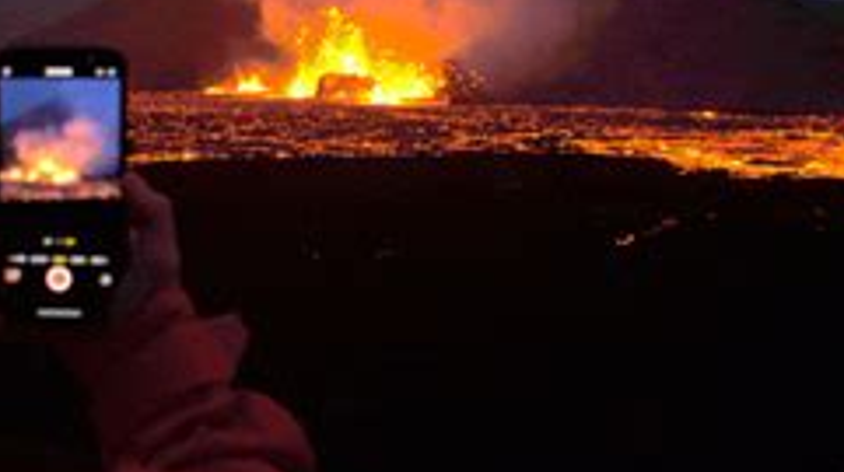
Query: What is the distance between the camera and the smartphone, in mm?
Result: 751
